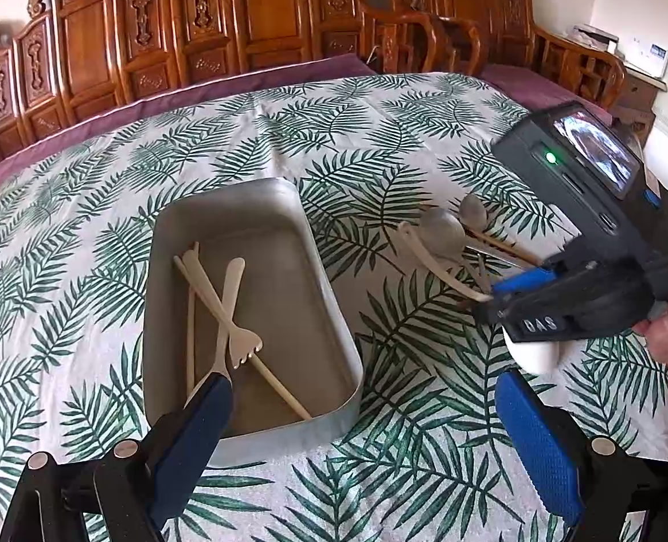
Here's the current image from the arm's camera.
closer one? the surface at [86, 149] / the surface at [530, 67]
The surface at [86, 149]
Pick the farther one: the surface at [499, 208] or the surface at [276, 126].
The surface at [276, 126]
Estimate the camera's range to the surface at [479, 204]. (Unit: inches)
13.0 in
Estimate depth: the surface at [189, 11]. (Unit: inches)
36.2 in
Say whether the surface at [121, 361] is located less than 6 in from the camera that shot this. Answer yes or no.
No
